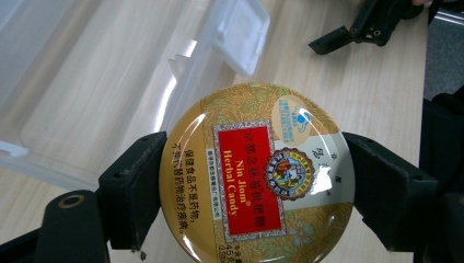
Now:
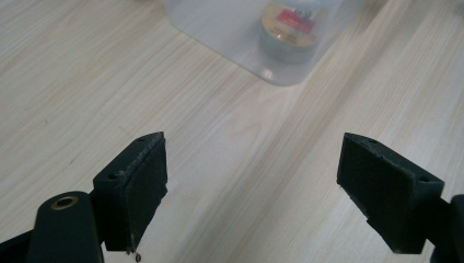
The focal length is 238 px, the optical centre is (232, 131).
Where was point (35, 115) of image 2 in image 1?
out of view
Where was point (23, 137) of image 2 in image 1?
out of view
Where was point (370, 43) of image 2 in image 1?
hidden
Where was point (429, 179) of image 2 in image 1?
on the gripper
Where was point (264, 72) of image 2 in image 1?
hidden
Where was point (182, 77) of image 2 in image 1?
hidden
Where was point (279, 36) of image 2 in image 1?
hidden
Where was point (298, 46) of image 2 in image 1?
hidden
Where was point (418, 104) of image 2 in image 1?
hidden
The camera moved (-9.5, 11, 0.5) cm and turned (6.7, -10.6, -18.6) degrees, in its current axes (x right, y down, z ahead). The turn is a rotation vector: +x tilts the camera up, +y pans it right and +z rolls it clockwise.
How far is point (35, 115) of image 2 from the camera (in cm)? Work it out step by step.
Same point in image 1: out of view, so can't triangulate
Estimated depth ≈ 22.5 cm
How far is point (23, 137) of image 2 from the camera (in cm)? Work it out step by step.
Same point in image 1: out of view, so can't triangulate
Estimated depth ≈ 21.6 cm
